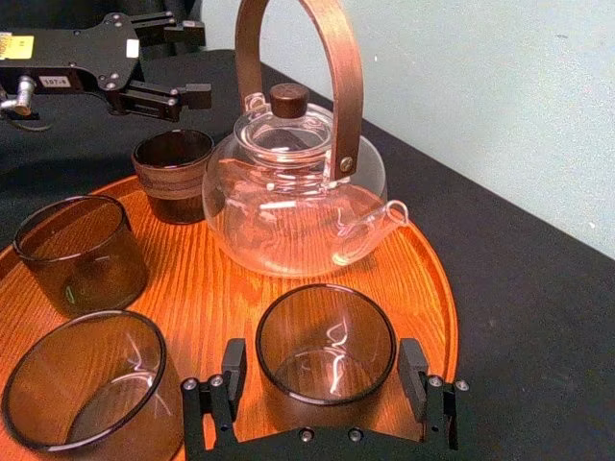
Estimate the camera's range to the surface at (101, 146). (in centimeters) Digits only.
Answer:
45.0
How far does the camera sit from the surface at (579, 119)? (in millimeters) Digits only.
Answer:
294
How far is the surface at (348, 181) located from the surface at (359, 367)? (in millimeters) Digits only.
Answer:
115
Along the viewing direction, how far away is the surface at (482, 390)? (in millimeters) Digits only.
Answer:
220
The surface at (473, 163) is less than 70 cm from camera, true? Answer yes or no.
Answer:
Yes
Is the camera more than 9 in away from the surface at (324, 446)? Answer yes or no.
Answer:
No
